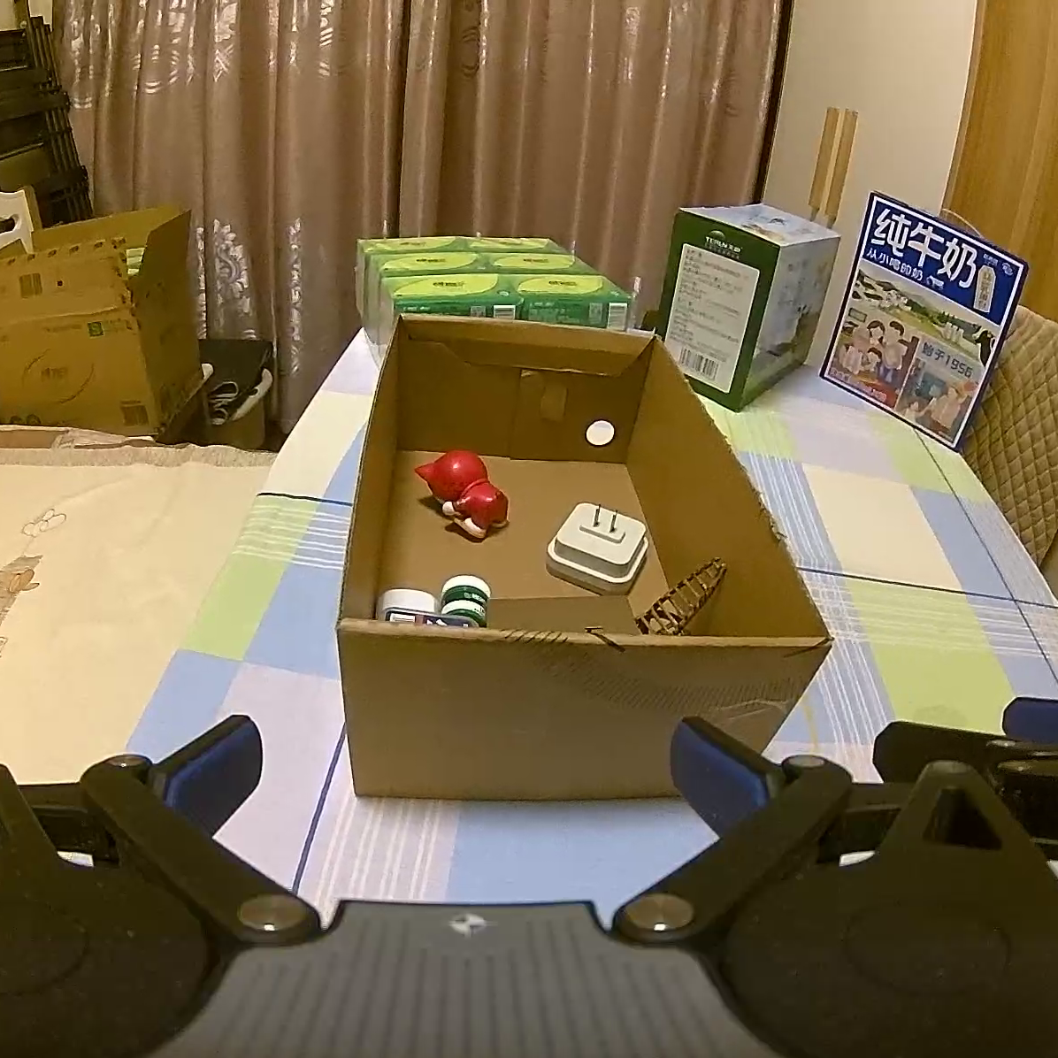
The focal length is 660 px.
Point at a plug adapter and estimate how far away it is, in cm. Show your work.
Location: (597, 547)
Opposite edges: (556, 533), (642, 567)
Apparent span = sqrt((642 - 556)^2 + (567 - 533)^2) = 92 px
Real span ≈ 6.6 cm
Distance from the camera = focal length * real span / apparent span = 660 * 6.6 / 92 = 47.3 cm
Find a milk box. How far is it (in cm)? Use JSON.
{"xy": [927, 319], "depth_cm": 64.8}
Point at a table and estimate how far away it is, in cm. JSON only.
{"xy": [927, 549], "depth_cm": 53.5}
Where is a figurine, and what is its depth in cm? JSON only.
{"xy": [464, 496], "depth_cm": 48.4}
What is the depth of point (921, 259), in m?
0.62
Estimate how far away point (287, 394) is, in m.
1.85
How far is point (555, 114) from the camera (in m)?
1.31
